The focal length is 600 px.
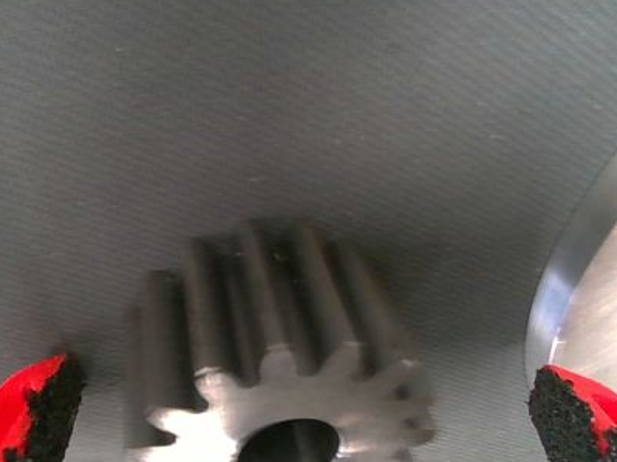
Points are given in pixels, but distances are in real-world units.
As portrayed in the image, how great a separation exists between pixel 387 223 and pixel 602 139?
33 mm

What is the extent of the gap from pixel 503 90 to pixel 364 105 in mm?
19

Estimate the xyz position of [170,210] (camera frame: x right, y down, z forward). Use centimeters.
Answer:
(-1.9, -0.3, 8.0)

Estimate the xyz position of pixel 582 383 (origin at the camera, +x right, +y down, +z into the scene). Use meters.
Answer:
(0.039, 0.022, 0.089)

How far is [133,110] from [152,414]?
3.6 centimetres

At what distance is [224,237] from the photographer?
85mm

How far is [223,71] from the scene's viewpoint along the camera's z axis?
0.071 metres

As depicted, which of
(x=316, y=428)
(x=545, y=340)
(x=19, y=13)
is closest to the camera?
(x=19, y=13)

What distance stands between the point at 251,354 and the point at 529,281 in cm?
5.6

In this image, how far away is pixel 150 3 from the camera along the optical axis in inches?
2.53

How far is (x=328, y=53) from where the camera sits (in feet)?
0.239

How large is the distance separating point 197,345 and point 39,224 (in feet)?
0.090

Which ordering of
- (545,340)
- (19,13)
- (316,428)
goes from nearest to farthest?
(19,13), (316,428), (545,340)

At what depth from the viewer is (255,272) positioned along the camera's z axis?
7.8 cm

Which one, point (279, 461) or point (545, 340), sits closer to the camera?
point (279, 461)

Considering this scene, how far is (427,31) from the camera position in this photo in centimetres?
7.4

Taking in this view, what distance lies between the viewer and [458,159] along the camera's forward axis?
0.087 meters

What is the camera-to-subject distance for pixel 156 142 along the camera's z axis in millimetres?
74

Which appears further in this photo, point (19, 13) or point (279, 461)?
point (279, 461)

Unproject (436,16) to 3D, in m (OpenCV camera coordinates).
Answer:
(0.015, -0.026, 0.073)

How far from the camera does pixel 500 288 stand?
0.105 meters

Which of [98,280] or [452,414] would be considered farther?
[452,414]
